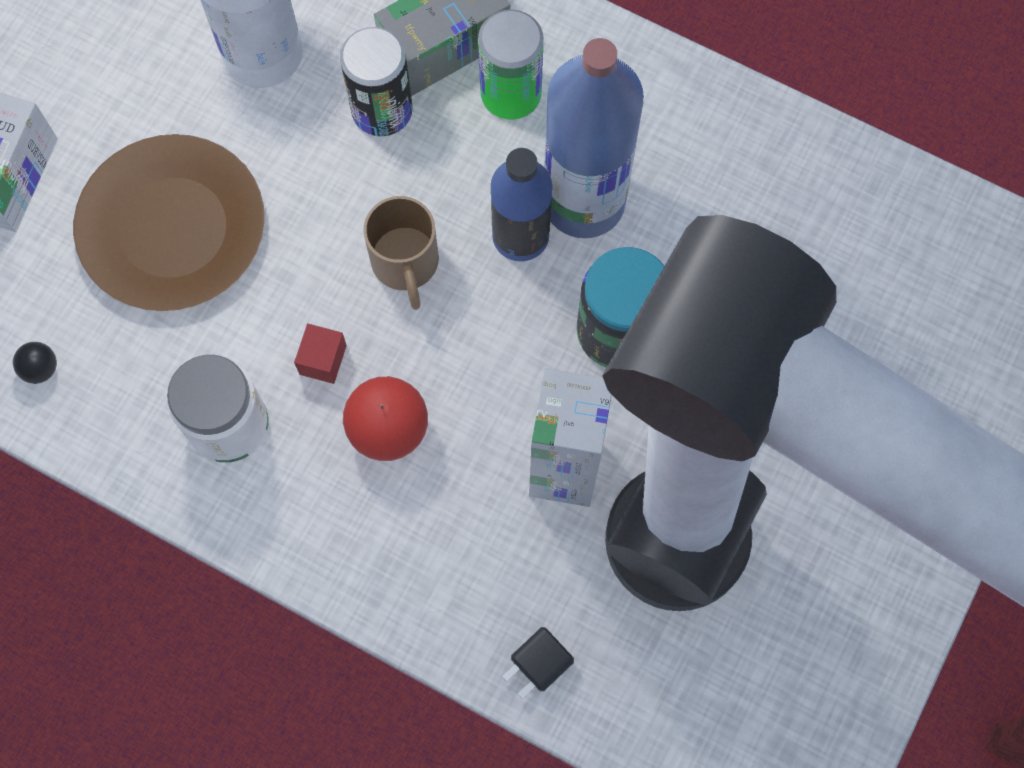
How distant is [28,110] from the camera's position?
5.141 feet

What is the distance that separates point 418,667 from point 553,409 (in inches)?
12.46

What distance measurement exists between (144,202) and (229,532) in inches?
14.49

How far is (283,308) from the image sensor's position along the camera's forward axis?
62.72 inches

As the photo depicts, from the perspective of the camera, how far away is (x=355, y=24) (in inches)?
66.51

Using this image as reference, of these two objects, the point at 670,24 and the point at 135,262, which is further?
the point at 670,24

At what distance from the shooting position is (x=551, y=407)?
1341mm

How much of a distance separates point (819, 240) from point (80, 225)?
0.770 m

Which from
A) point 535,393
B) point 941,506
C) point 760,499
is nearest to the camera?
point 941,506

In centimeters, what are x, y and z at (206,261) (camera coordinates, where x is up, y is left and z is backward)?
(12.7, 31.8, -160.4)

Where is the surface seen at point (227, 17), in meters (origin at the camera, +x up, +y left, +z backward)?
(0.363, 0.282, -1.529)

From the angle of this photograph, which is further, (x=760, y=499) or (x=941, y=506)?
(x=760, y=499)

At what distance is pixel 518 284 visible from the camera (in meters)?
1.601

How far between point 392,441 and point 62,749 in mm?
1087

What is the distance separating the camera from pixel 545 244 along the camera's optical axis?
1.601 m

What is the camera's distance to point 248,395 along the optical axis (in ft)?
4.768

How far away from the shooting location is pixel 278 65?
1.635m
